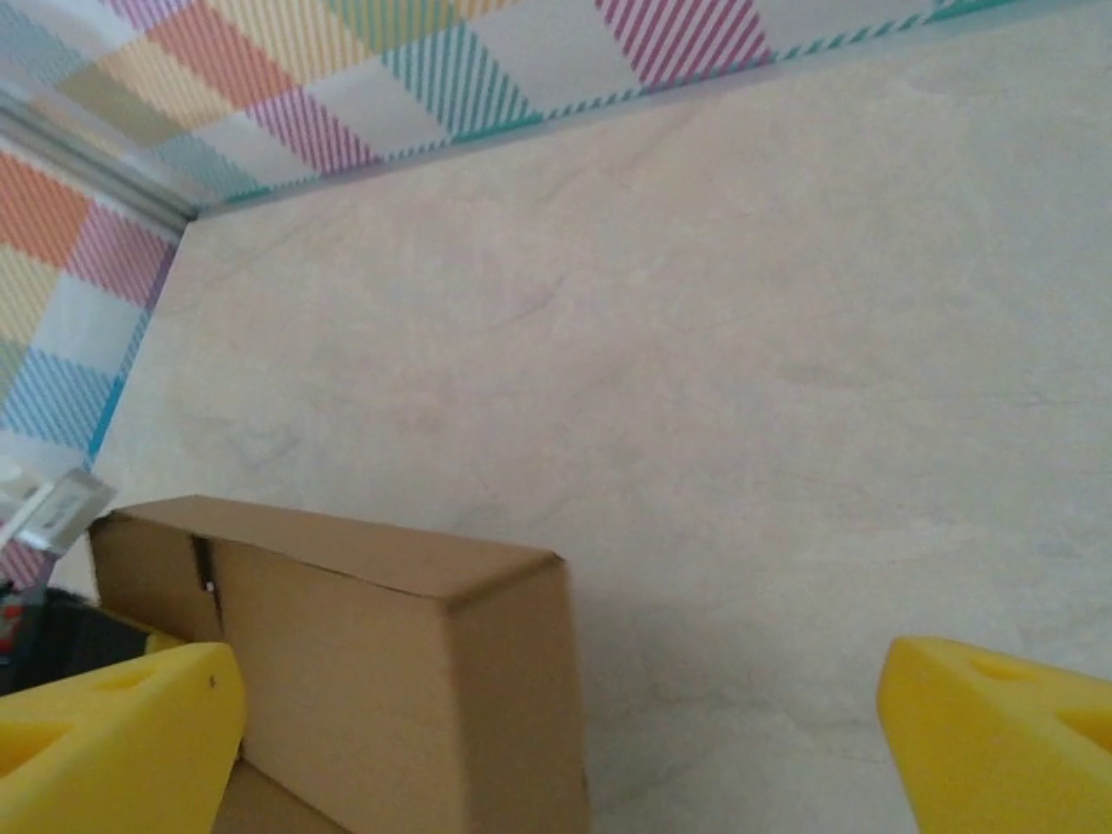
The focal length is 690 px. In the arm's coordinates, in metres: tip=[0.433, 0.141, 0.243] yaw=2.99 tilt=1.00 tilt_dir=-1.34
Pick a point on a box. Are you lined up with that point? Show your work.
Box: at (407, 655)
Going straight down, the gripper lands at: (843, 713)
Offset right in the picture ≈ -0.083 m
Offset up in the picture ≈ 0.014 m
Picture right, in the arm's axes = (cos(yaw), sin(yaw)) = (cos(2.99), sin(2.99)) = (-0.989, 0.151)
Picture up, in the arm's axes = (-sin(yaw), cos(yaw)) = (-0.151, -0.989)
Move = offset right × picture right + offset up × picture up = -0.083 × (-0.989, 0.151) + 0.014 × (-0.151, -0.989) = (0.080, -0.026) m
New position = tip + move = (0.433, 0.141) + (0.080, -0.026) = (0.513, 0.115) m
Distance to move = √(0.080² + (-0.026)²) = 0.084 m
Lined up (within 0.02 m)? 0.084 ≥ 0.02, so no
